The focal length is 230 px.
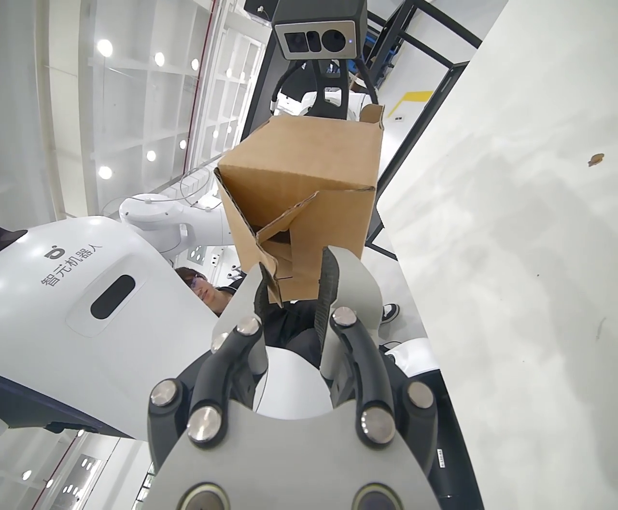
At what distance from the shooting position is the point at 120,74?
3.12 meters

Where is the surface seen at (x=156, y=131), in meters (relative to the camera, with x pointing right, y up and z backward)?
(-2.505, 2.303, -4.130)

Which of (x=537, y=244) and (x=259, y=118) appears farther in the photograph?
(x=259, y=118)

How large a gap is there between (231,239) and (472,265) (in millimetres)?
441

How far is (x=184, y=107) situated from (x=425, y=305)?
5.67m

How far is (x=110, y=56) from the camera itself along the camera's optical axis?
2877 mm

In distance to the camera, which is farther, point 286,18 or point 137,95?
point 137,95

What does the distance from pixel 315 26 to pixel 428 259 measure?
32.2cm

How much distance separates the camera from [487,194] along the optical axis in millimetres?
289

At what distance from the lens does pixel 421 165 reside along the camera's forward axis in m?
0.48

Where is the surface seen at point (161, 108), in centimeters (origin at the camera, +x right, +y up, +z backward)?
(-236.8, 265.5, -400.0)

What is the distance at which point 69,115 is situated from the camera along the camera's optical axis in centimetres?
276.6

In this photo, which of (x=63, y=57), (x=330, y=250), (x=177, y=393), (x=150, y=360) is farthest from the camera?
(x=63, y=57)

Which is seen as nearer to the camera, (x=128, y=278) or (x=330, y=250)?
(x=330, y=250)

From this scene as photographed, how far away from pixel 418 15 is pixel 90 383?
453.0cm

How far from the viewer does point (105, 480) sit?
271.5 centimetres

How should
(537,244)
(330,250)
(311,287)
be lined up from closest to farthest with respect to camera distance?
(330,250) < (311,287) < (537,244)

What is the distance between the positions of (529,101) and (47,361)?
64.4cm

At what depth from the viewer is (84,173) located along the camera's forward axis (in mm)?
3106

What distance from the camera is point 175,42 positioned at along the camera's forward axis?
365.6 cm

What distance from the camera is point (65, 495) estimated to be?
103.73 inches

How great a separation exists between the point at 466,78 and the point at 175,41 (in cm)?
514.4

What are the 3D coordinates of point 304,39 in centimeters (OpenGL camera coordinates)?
(0.7, 16.5, -16.4)
